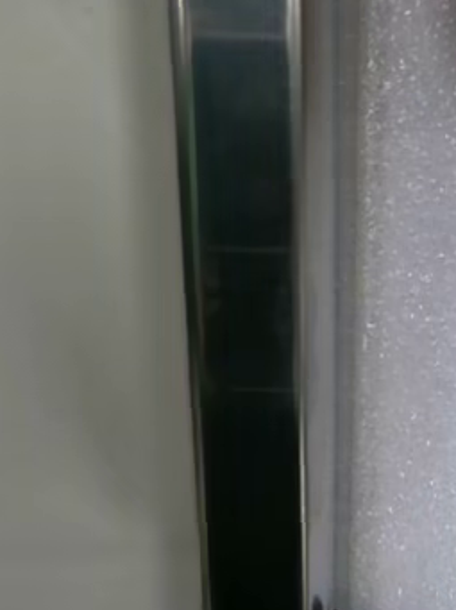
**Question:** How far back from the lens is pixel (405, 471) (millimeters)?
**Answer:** about 119 millimeters

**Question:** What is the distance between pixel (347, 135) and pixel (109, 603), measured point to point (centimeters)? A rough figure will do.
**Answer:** about 9 centimeters

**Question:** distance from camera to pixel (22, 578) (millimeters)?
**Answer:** about 129 millimeters

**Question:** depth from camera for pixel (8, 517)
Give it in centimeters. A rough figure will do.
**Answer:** about 13 centimeters

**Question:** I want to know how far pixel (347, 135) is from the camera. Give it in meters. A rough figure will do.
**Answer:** about 0.10 meters

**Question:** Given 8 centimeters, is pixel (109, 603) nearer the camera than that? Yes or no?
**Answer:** no

